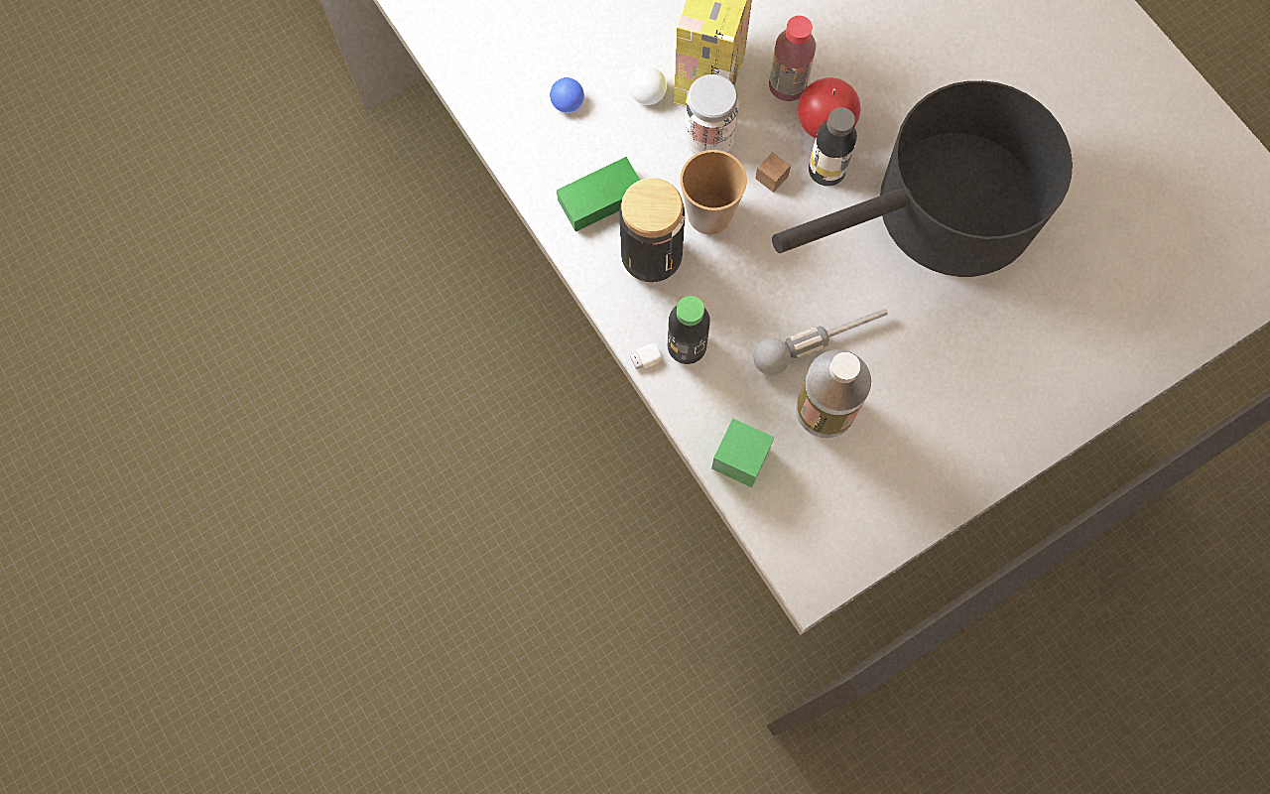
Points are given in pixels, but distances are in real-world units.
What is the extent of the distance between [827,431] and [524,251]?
107.1 cm

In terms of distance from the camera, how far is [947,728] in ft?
6.90

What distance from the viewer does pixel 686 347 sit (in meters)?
1.43

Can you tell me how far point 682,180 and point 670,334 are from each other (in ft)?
0.60

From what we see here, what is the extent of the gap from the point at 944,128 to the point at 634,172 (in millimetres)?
385

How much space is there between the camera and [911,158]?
1.56m

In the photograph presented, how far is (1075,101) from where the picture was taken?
5.202 ft

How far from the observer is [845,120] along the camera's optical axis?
4.739 ft

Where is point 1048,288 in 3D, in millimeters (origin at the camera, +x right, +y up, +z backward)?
(492, 129, -1511)

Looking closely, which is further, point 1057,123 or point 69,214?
point 69,214

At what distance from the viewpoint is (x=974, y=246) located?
142.8 centimetres

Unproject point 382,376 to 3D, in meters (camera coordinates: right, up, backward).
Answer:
(-0.457, 0.037, -2.294)

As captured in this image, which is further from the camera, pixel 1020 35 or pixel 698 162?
pixel 1020 35

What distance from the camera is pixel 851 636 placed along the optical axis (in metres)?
2.15

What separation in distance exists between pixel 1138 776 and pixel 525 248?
139.7 centimetres

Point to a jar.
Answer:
(710, 114)

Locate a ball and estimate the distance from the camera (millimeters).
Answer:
(567, 94), 1549 millimeters

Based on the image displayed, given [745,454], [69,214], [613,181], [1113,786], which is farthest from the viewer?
[69,214]

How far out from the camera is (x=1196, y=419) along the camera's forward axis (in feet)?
7.41
